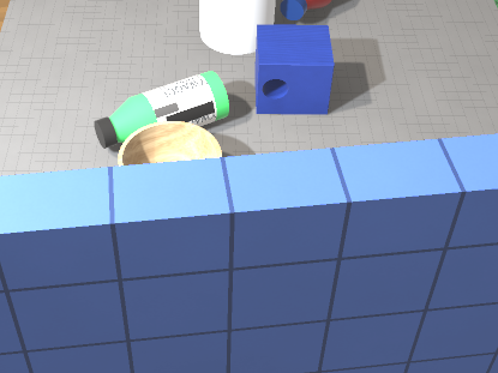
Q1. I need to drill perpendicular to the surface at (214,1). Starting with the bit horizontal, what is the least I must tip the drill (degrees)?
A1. ~1°

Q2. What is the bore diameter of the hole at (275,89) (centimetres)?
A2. ~2.8 centimeters

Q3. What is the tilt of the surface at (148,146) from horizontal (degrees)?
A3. ~71°

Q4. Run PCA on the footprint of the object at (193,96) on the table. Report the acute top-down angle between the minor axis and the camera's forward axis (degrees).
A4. ~29°

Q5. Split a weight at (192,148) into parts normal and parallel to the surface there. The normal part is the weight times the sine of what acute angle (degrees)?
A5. ~21°

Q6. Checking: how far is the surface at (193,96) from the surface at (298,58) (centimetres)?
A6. ~11.6 centimeters

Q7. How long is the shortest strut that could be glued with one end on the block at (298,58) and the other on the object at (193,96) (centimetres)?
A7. ~3.6 centimeters

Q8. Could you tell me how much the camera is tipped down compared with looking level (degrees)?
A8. ~47°

